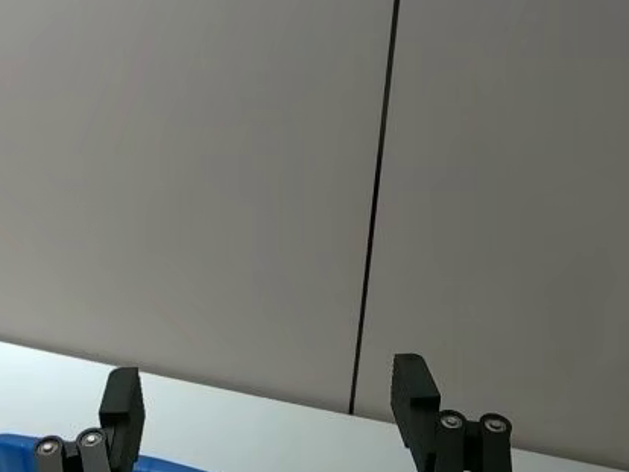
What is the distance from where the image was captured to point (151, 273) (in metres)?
0.569

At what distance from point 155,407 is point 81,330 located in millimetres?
129

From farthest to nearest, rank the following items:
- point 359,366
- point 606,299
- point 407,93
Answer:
point 359,366, point 606,299, point 407,93

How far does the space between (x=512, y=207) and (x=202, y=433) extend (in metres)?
0.328

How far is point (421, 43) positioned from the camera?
0.442m

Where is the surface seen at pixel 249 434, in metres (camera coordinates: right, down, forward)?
(-0.059, 0.179, 0.537)

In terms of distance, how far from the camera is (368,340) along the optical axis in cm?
55.2

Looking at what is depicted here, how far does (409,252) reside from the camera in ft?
1.673

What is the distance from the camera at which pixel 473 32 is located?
17.05 inches

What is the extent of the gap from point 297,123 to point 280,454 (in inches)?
11.19

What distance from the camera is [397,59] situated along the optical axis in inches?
17.72

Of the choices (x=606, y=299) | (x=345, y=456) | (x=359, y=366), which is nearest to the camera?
(x=606, y=299)

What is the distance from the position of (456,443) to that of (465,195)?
35.0cm

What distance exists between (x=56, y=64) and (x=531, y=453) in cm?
53.4

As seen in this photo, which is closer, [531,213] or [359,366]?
[531,213]

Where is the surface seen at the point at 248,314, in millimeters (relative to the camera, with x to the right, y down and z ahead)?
(-63, 75, 567)

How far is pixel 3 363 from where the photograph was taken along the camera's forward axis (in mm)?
588

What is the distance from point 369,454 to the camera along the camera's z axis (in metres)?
0.530

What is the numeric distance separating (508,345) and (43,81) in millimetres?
465

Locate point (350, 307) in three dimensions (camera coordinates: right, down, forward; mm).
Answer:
(31, 64, 542)

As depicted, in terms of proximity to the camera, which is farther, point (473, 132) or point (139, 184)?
point (139, 184)

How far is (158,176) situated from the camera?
0.525 meters

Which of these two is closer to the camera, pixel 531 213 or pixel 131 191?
pixel 531 213
